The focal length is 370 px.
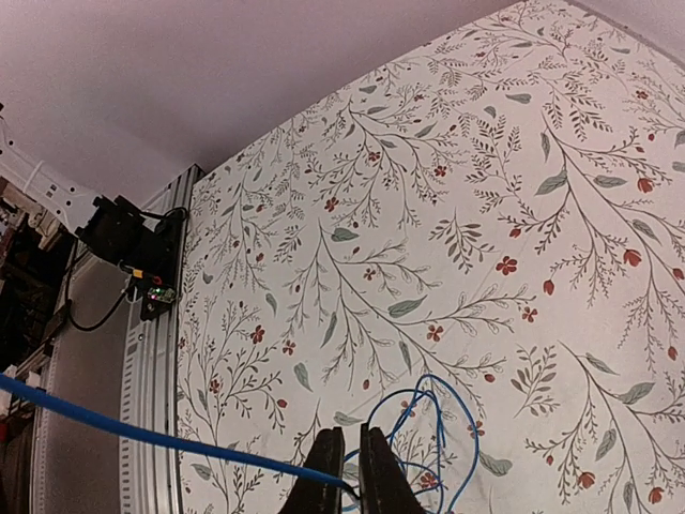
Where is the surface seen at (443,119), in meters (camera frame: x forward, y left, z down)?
(0.390, -0.115, -0.155)

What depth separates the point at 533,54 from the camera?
0.375 meters

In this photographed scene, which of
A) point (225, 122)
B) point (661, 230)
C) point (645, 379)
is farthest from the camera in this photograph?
point (225, 122)

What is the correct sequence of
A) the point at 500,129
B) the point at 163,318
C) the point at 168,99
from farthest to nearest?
the point at 168,99 → the point at 163,318 → the point at 500,129

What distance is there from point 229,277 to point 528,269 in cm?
33.2

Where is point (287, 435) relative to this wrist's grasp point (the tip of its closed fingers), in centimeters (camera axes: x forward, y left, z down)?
(19.7, 5.1, 10.6)

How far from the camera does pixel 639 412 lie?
6.70 inches

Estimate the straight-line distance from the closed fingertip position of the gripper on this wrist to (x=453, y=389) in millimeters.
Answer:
179

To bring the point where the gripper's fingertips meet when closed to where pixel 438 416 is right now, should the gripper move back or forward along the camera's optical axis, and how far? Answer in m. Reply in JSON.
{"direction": "forward", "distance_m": 0.148}

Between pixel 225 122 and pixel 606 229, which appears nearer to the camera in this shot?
pixel 606 229

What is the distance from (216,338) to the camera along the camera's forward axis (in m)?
0.392

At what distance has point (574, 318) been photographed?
22.6 cm

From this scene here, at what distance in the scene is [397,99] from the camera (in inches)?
17.73

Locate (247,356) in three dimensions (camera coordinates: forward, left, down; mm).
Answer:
(357, 99, 105)

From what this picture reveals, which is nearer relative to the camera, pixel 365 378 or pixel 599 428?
pixel 599 428

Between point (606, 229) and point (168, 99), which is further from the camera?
point (168, 99)

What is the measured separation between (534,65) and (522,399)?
0.378 metres

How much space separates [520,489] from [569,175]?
26.0cm

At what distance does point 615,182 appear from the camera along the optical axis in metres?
0.252

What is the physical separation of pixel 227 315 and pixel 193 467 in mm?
177

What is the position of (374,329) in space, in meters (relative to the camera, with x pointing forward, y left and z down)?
(0.304, -0.026, 0.064)

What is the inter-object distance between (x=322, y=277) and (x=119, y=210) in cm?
30.0

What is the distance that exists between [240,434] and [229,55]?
542 mm

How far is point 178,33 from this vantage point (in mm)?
462

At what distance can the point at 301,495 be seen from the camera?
0.062m

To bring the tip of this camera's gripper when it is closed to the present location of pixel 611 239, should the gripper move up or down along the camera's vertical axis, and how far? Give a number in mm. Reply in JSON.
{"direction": "up", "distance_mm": 64}

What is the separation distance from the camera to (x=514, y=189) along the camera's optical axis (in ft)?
0.993
